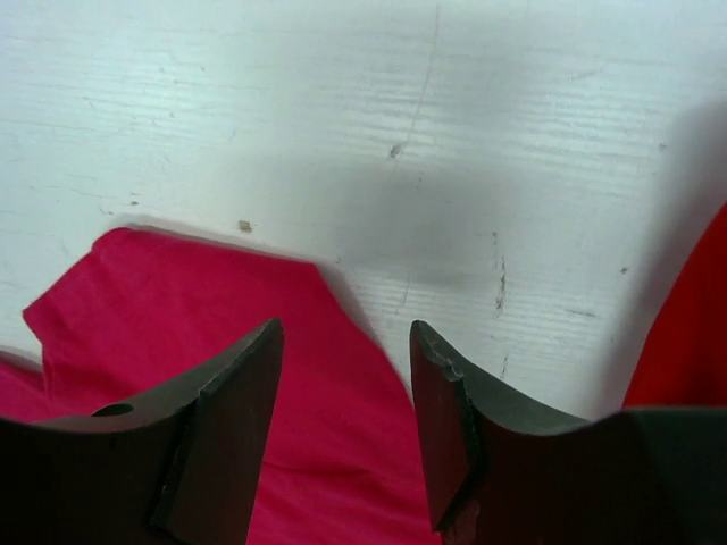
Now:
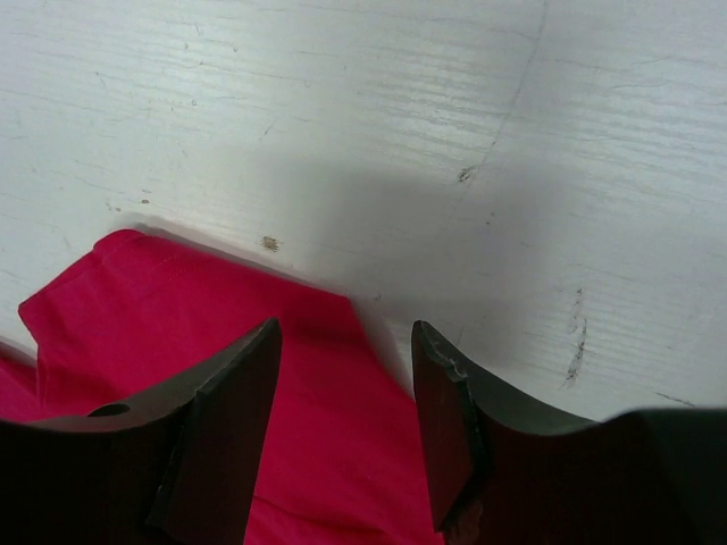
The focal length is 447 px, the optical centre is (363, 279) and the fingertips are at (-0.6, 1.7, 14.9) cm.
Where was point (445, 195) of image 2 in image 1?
[382, 170]
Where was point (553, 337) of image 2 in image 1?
[480, 275]
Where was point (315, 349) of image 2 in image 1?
[291, 312]
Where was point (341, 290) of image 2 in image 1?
[307, 257]
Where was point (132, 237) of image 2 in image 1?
[124, 234]
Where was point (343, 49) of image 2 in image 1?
[290, 61]
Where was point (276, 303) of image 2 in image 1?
[255, 277]
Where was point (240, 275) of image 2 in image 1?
[221, 256]
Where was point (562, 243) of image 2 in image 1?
[475, 197]
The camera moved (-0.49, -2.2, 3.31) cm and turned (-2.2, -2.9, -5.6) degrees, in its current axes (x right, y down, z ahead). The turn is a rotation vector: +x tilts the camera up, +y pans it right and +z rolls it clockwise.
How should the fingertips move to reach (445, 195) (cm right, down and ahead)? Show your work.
Match in image 1: (382, 170)
Lens distortion: small
Without the rotation = (382, 170) rotated by (2.2, 2.9, 5.6) degrees = (417, 155)
Disparity in y = 155 − 195 = -40 px
Pixels from centre = 155 − 279 = -124 px
Depth = (focal length × move down − pixels from centre × move ahead) / disparity = (447 × (-2.2) − (-124) × 3.31) / (-40) = (-983.4 − (-410.44)) / (-40) = -572.96 / (-40) = 14.3 cm
Right of the camera = (x − centre x) × depth / focal length = (445 − 363) × 14.3 / 447 = 2.6 cm
Down from the camera = (y − centre y) × depth / focal length = (195 − 279) × 14.3 / 447 = -2.7 cm
From the fingertips = (right, down, depth) − fingertips = (2.6, -2.7, 14.3) − (-0.6, 1.7, 14.9) = (3.2, -4.4, -0.6) cm
Between the fingers? no
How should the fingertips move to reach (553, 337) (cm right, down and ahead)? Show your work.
Match in image 1: (480, 275)
Lens distortion: small
Without the rotation = (480, 275) rotated by (2.2, 2.9, 5.6) degrees = (505, 270)
Disparity in y = 270 − 337 = -67 px
Pixels from centre = 270 − 279 = -9 px
Depth = (focal length × move down − pixels from centre × move ahead) / disparity = (447 × (-2.2) − (-9) × 3.31) / (-67) = (-983.4 − (-29.79)) / (-67) = -953.61 / (-67) = 14.2 cm
Right of the camera = (x − centre x) × depth / focal length = (553 − 363) × 14.2 / 447 = 6.0 cm
Down from the camera = (y − centre y) × depth / focal length = (337 − 279) × 14.2 / 447 = 1.8 cm
From the fingertips = (right, down, depth) − fingertips = (6.0, 1.8, 14.2) − (-0.6, 1.7, 14.9) = (6.6, 0.1, -0.7) cm
Between the fingers? no
